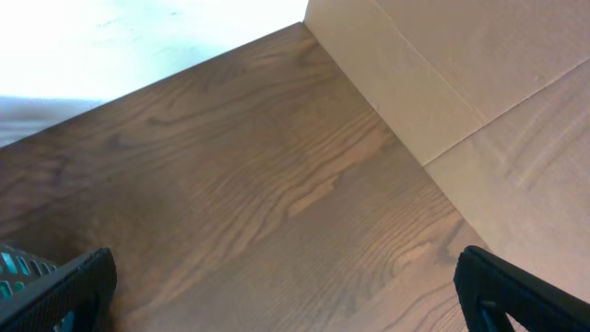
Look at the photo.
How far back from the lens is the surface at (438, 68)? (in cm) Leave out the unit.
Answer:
44.9
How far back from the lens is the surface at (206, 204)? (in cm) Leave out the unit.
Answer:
49.9
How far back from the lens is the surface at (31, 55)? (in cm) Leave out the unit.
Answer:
39.3
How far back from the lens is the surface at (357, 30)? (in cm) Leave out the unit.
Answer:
54.8
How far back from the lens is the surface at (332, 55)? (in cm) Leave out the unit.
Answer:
64.3
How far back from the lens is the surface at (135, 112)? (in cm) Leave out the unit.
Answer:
54.0
